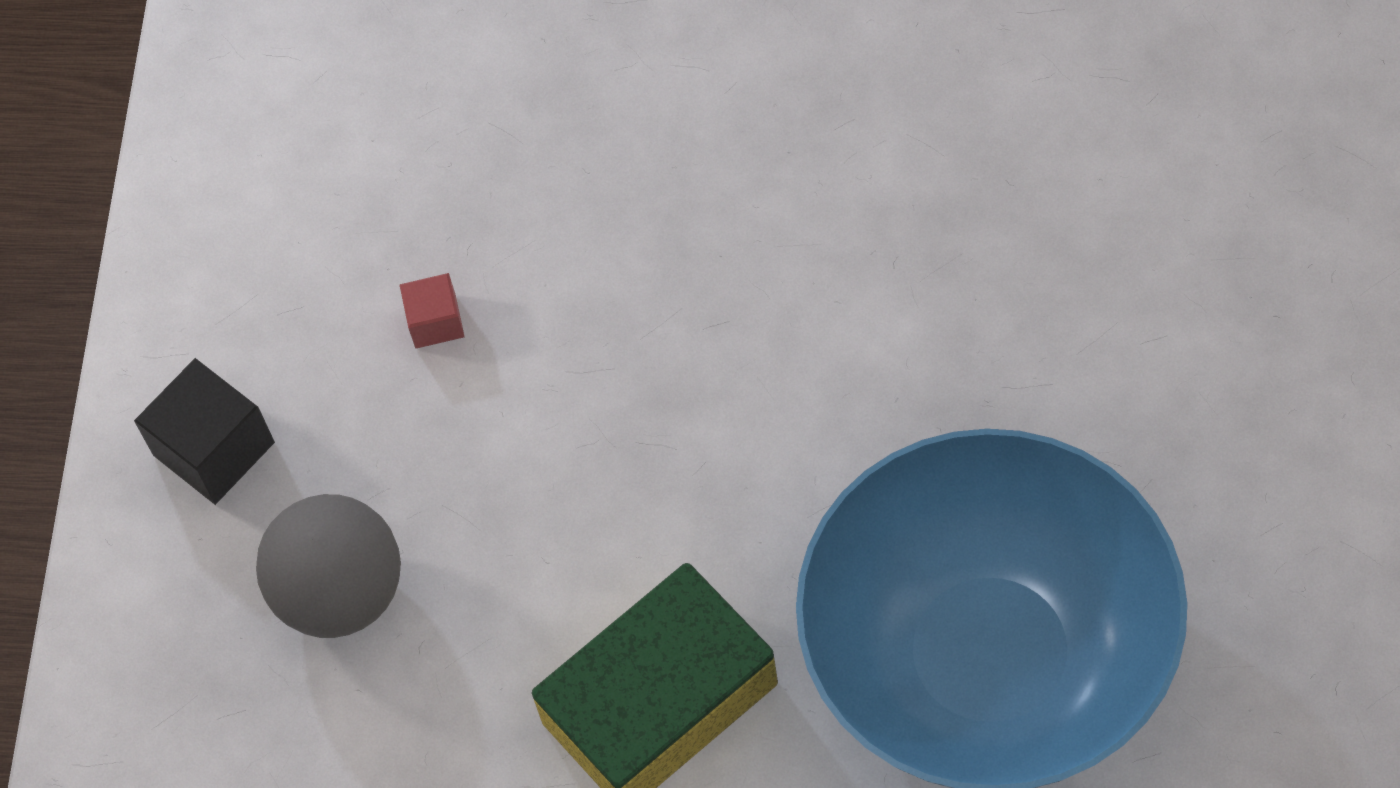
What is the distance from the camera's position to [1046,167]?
5.187ft

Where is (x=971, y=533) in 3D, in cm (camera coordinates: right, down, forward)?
(12.6, 6.5, 148.6)

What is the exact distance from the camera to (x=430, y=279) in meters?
1.55

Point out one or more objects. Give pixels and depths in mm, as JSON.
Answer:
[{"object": "bowl", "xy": [991, 609], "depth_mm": 1477}, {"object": "block", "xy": [431, 310], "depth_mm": 1544}]

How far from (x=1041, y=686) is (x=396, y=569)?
0.988ft

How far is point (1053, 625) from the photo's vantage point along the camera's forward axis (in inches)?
57.94

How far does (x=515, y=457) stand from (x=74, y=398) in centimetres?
96.9

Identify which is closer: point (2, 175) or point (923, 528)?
point (923, 528)

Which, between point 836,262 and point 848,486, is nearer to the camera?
point 848,486

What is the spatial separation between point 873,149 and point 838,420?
150 millimetres

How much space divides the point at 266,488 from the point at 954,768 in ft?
1.19

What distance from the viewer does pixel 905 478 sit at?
146.7 centimetres

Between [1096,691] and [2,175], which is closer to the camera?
[1096,691]

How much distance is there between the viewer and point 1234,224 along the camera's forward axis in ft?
5.12

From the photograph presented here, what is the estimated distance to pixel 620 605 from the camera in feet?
4.91

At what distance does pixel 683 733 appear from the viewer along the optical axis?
1427 mm

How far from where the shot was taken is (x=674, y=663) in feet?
4.72

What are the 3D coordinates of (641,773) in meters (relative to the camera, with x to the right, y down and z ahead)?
(-0.026, 0.170, 1.425)
